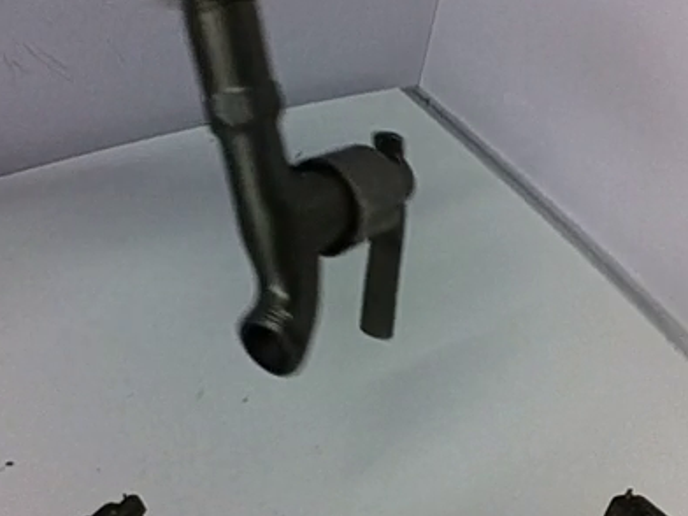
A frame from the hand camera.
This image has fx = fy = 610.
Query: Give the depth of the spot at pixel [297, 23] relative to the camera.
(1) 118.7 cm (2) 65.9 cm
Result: (2) 65.9 cm
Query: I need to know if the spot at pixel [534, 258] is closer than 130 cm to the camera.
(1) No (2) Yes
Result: (2) Yes
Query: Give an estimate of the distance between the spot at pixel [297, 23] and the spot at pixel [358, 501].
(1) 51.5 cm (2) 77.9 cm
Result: (1) 51.5 cm
